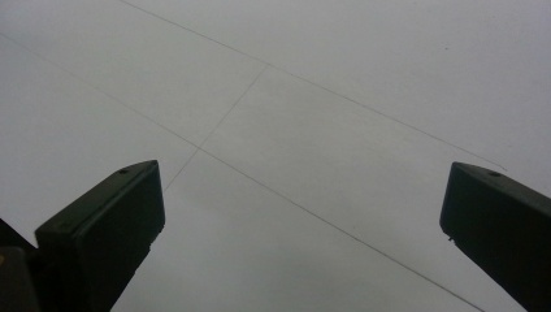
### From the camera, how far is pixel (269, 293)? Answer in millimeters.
It's roughly 159 mm from the lens.

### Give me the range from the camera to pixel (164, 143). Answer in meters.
It's about 0.205 m away.

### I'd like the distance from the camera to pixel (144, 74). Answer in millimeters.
236 mm from the camera.

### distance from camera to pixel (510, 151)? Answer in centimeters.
19.1 cm from the camera.

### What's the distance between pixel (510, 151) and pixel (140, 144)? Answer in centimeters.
Straight line: 25.8 cm.

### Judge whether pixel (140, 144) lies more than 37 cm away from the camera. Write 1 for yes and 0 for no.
0

